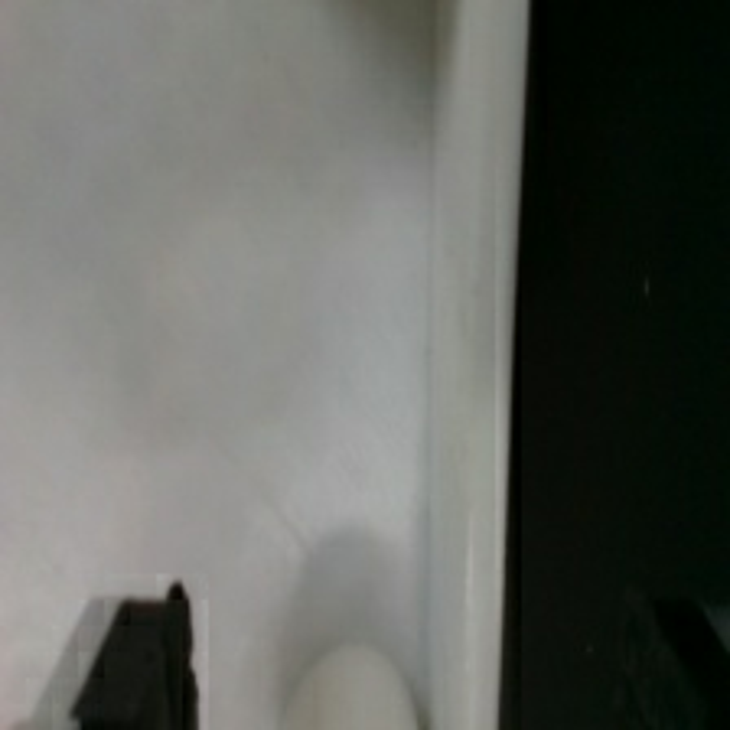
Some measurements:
The camera sees the spot at (428, 131) at a depth of 0.10 metres.
The range from the camera to the spot at (470, 692) is 0.10 metres.
The camera sees the spot at (154, 474) at a depth of 0.10 metres.
The estimated distance from the spot at (154, 474) to the spot at (249, 373) is 0.02 metres.
From the lens, the spot at (399, 682) is about 0.11 metres away.
In this image, the depth of the spot at (79, 562) is roughly 0.10 metres.
